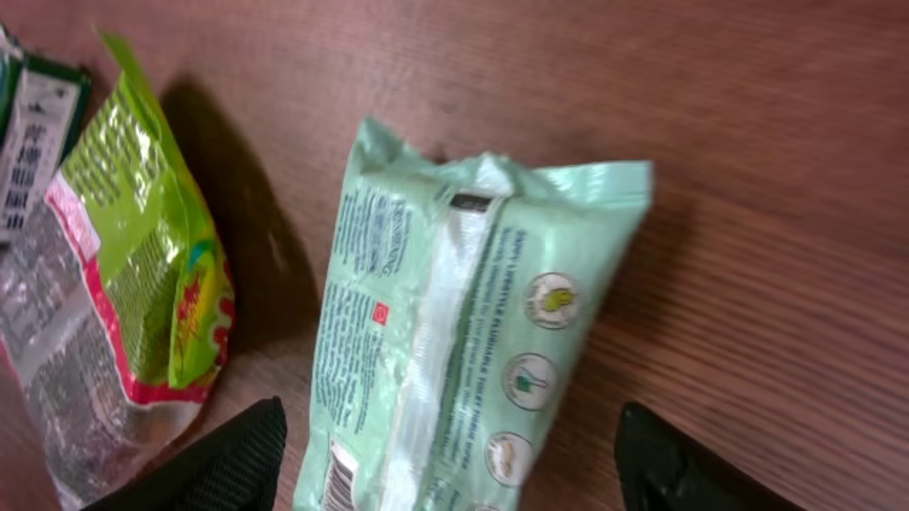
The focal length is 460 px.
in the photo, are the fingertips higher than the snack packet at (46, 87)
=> No.
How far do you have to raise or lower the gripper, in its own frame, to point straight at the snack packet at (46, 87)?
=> 5.4 cm up.
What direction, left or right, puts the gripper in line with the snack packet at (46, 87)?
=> Left.
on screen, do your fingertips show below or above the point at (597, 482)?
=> Above.
